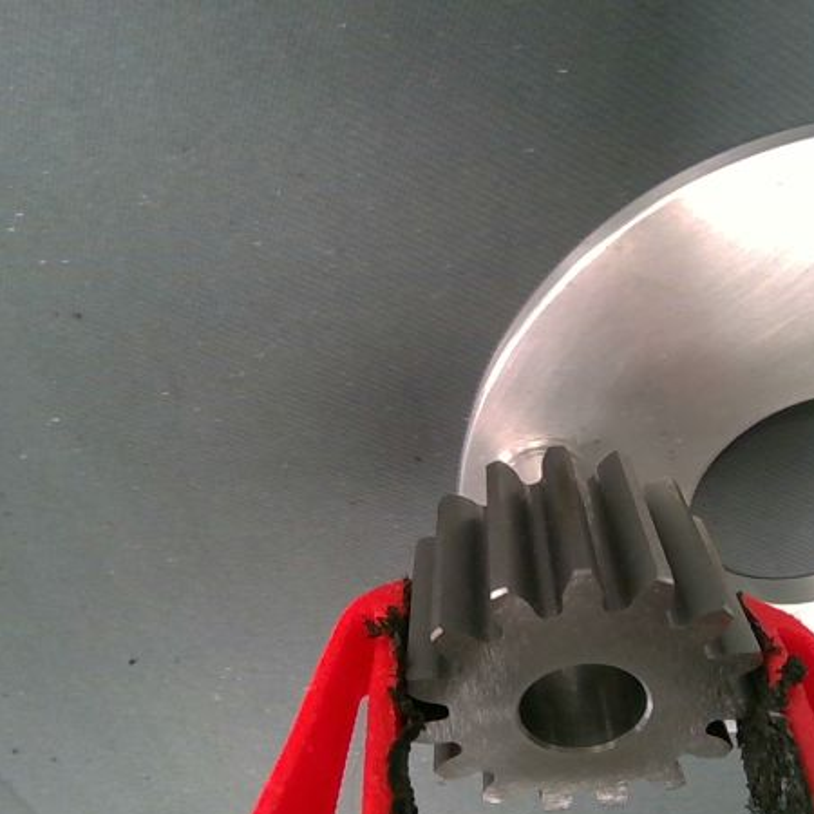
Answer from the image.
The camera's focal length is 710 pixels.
Does the gear come in wider than 20 millimetres? (yes/no) Answer: Yes.
To be horizontally centred in the wrist-camera photo, does the gear need to move right or left? Answer: Left.
